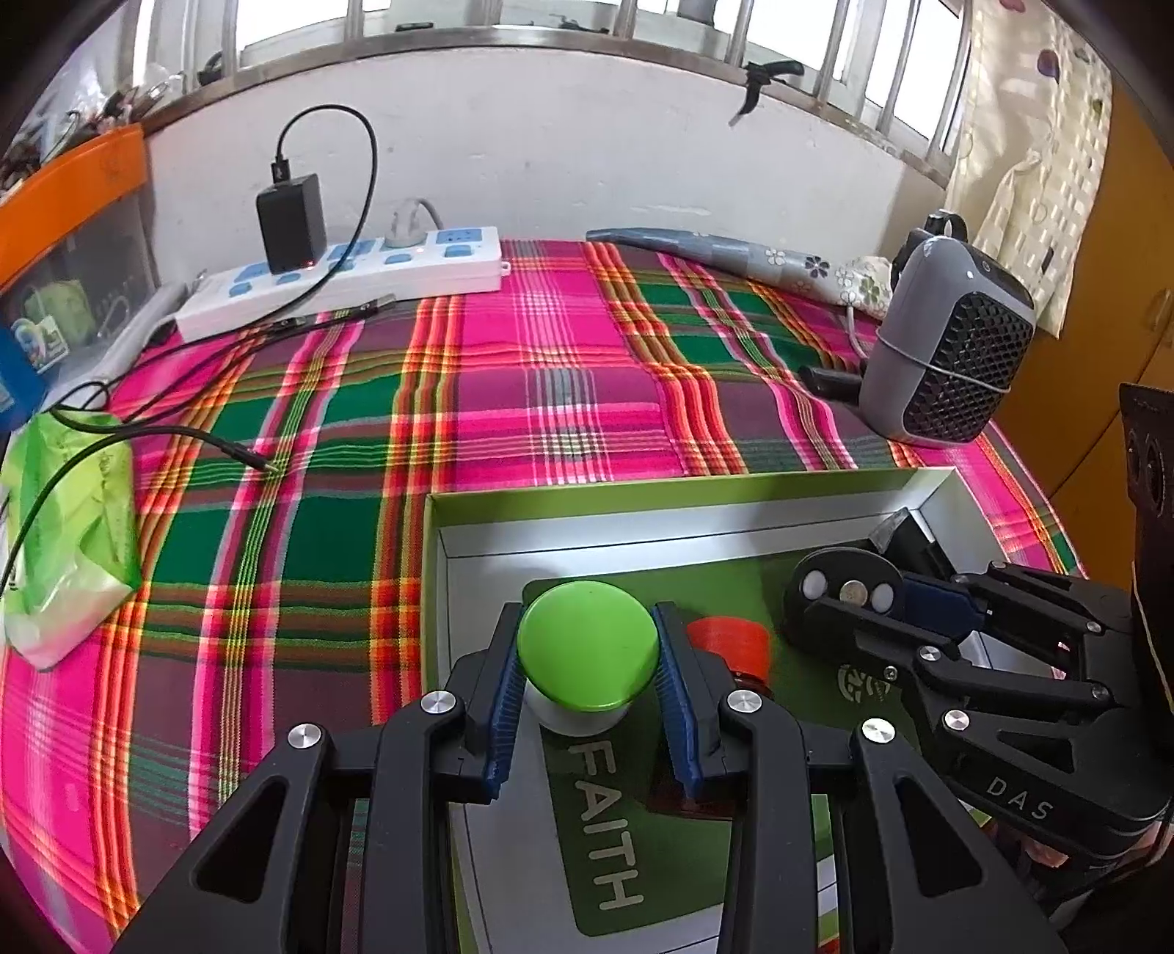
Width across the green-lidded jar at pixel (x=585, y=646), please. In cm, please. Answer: Approximately 3.3 cm
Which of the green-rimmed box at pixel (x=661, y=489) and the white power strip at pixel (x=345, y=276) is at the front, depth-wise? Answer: The green-rimmed box
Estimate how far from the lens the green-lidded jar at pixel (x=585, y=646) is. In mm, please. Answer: Approximately 99 mm
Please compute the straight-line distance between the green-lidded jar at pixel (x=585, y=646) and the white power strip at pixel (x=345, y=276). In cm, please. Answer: Approximately 27.5 cm
